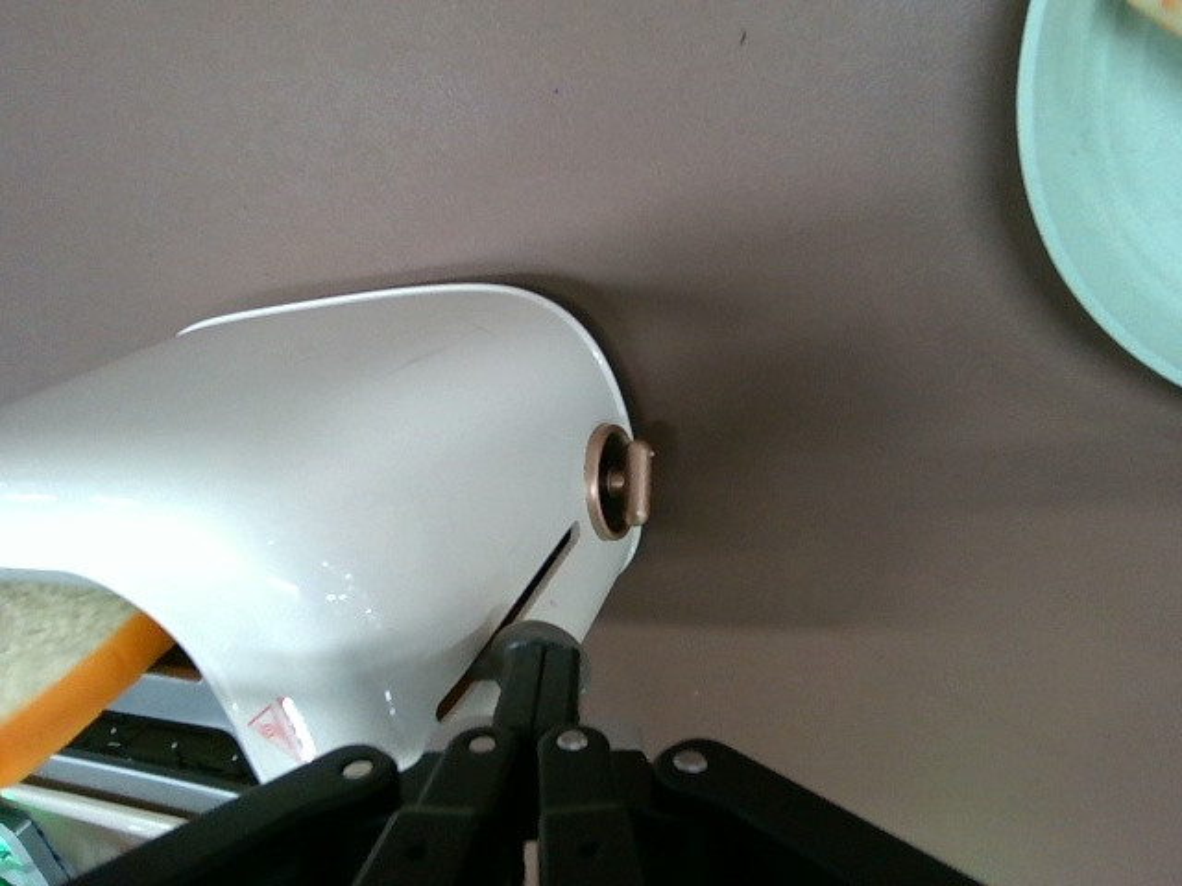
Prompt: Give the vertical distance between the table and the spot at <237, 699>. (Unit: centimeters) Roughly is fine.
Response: Around 16cm.

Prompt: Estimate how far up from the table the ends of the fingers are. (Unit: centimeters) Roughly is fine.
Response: Around 14cm.

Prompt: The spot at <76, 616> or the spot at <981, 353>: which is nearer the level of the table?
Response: The spot at <981, 353>.

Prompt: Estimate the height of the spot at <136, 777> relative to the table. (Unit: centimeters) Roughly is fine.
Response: Around 15cm.

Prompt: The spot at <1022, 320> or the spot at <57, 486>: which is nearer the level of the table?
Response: The spot at <1022, 320>.

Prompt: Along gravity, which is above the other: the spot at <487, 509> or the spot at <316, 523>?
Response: The spot at <316, 523>.

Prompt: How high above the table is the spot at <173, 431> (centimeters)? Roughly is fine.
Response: Around 13cm.

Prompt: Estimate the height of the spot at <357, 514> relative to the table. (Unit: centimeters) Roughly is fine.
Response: Around 13cm.

